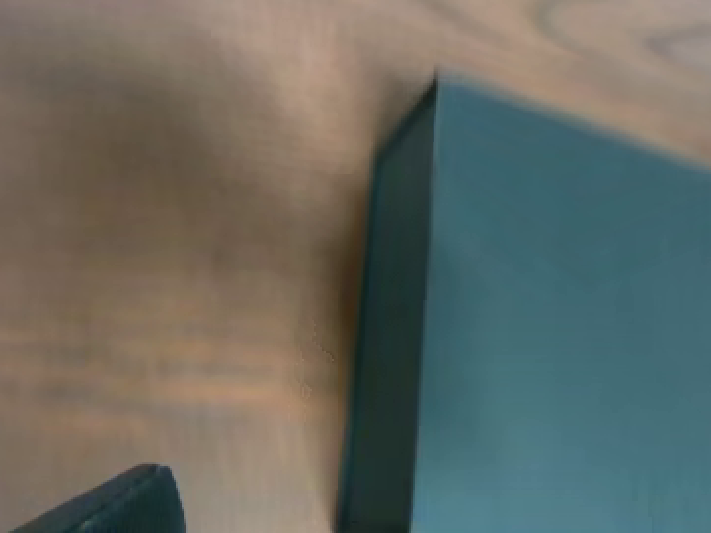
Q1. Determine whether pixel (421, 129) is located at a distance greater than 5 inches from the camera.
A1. Yes.

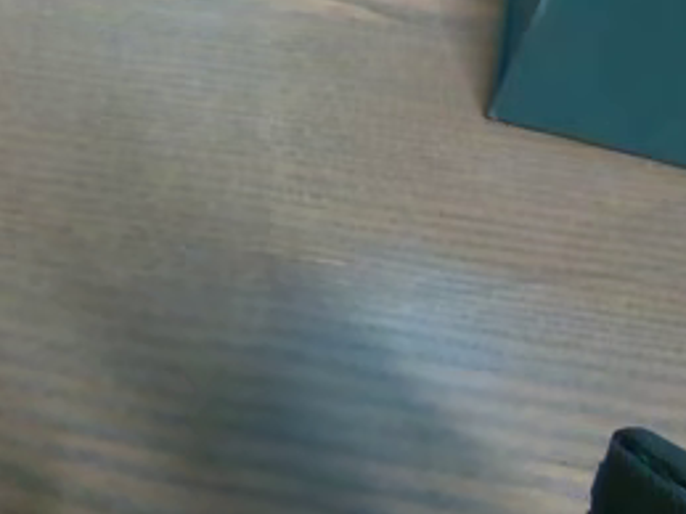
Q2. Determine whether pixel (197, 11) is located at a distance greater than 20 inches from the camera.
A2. No.

